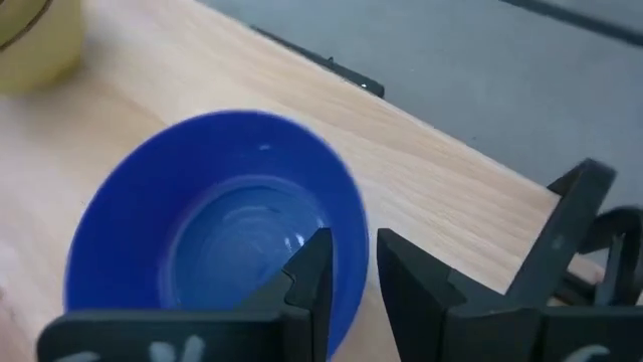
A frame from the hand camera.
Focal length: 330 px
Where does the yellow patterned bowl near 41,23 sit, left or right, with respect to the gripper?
Left, I think.
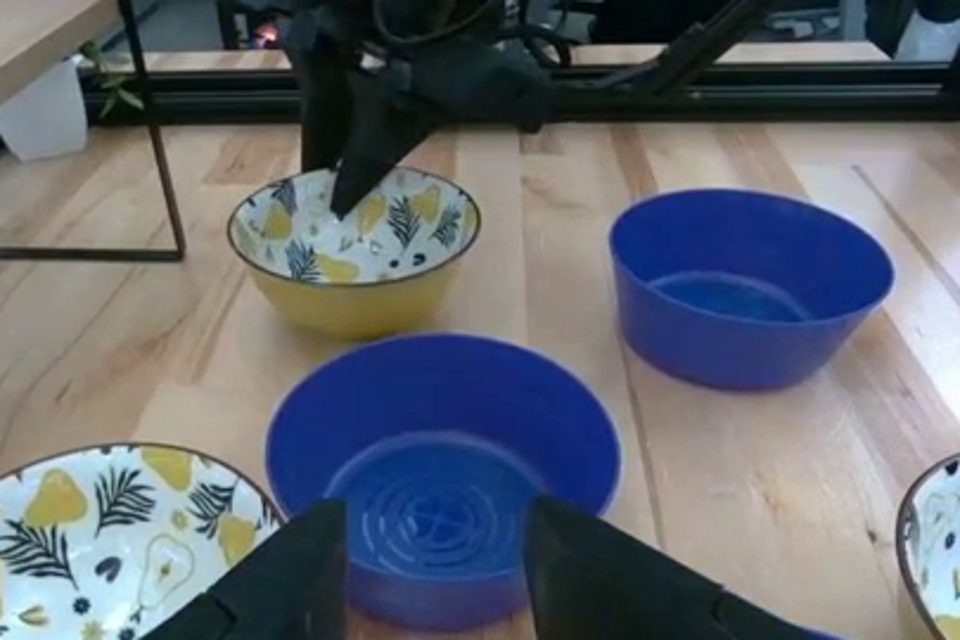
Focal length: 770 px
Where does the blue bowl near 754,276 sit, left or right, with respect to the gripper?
Right, I think.
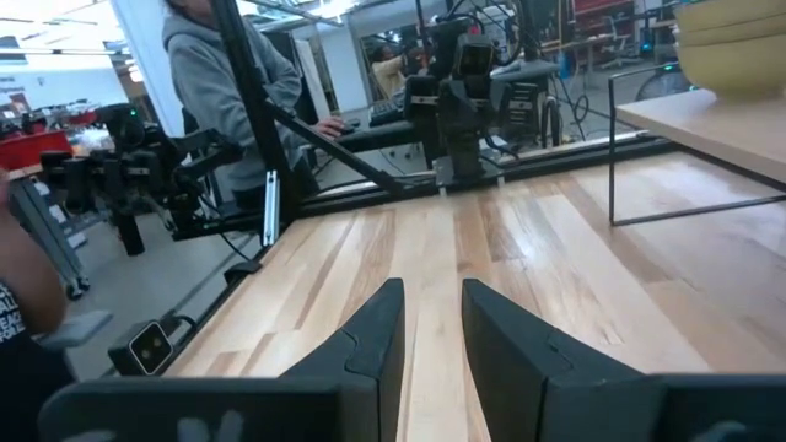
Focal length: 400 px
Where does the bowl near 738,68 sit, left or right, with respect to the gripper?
Right, I think.
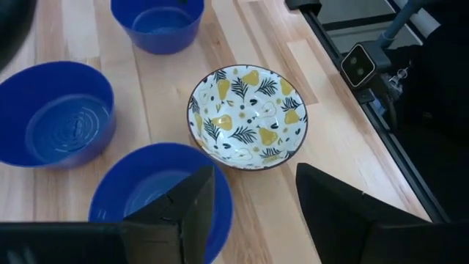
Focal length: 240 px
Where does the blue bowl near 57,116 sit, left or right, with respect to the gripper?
Left, I think.
